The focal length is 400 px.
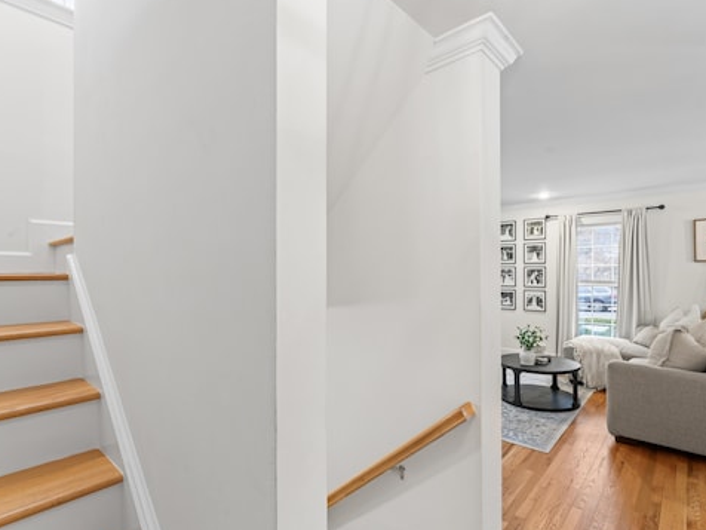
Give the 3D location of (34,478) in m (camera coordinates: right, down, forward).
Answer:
(-0.89, 0.60, 1.11)

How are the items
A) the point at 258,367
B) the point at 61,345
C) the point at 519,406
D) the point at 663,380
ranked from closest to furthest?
the point at 258,367, the point at 61,345, the point at 663,380, the point at 519,406

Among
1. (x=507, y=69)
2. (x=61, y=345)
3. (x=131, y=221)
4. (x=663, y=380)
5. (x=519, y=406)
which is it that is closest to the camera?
(x=131, y=221)

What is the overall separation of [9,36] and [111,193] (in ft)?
5.57

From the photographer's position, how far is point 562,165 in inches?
162

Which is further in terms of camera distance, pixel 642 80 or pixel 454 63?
pixel 642 80

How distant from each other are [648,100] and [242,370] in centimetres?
302

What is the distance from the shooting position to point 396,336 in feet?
6.75

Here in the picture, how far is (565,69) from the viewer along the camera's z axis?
214 centimetres

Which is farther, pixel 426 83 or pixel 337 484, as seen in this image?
pixel 337 484

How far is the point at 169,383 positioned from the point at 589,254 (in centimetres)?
636

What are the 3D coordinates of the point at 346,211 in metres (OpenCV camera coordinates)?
(-0.03, -0.29, 2.20)

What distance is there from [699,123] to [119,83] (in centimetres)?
375

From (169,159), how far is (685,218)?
6304 mm

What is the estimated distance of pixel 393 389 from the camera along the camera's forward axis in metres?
2.07

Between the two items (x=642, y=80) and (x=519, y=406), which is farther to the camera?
(x=519, y=406)

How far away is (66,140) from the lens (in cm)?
234

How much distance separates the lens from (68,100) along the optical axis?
2346 mm

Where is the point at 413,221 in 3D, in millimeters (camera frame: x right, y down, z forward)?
(302, -212, 1964)

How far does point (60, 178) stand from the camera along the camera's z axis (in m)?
2.31

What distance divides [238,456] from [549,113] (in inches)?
116

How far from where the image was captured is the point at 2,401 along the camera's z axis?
3.92 ft

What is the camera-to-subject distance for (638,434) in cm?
310
